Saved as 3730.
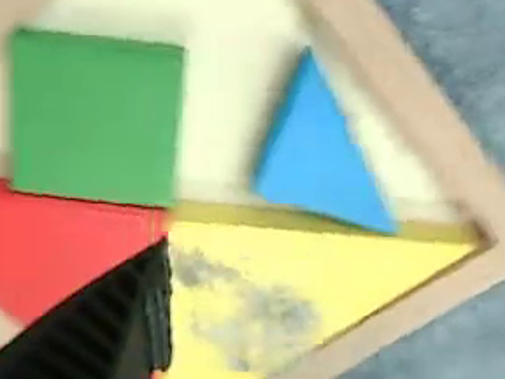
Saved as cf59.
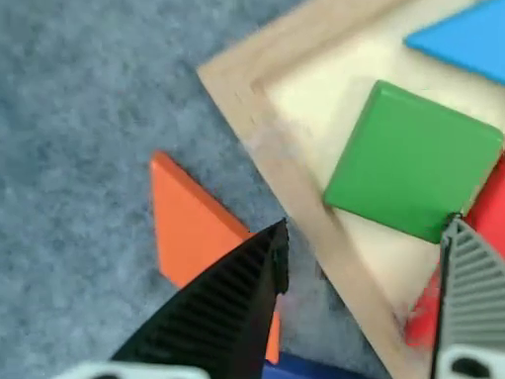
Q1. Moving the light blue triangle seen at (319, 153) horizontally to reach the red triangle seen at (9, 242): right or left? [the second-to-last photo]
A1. left

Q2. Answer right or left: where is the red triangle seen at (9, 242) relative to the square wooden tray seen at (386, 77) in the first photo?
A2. left

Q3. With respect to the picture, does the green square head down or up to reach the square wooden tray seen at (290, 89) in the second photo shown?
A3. up

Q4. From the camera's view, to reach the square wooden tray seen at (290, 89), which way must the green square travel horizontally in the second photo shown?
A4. left

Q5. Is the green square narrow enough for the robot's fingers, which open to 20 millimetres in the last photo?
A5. no

